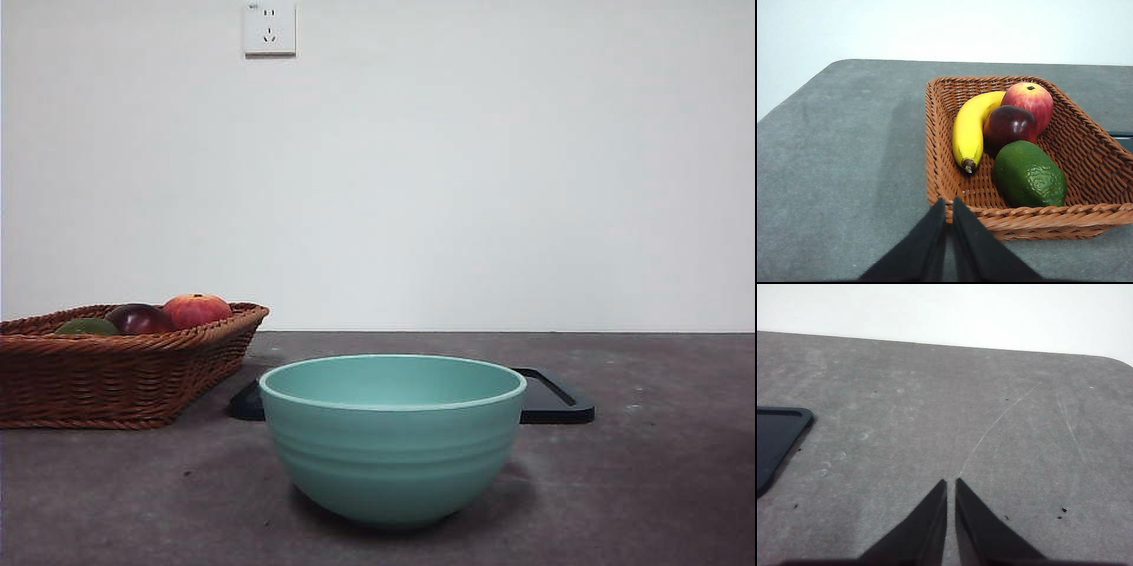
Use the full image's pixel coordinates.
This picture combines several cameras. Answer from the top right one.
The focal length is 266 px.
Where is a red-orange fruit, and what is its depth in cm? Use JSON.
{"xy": [1027, 100], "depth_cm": 33.4}
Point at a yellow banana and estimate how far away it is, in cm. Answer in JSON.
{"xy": [970, 128], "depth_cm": 31.6}
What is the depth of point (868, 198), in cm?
28.3
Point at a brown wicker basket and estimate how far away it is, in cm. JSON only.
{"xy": [939, 175], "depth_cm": 22.2}
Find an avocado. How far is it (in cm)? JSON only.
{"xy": [1030, 174], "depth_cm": 23.4}
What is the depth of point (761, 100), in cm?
74.3
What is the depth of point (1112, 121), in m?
0.443
